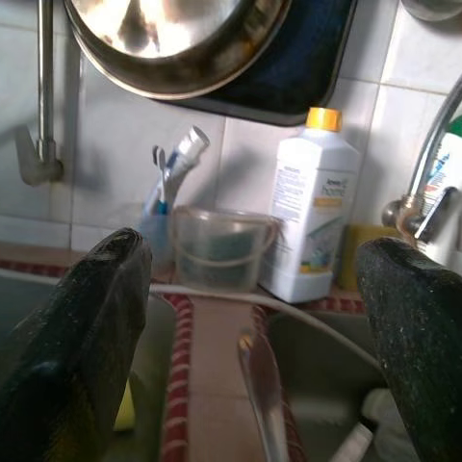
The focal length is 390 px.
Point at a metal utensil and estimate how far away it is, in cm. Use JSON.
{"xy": [178, 48], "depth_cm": 39.4}
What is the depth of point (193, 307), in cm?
41.1
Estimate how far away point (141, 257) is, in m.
0.093
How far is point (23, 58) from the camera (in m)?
0.461
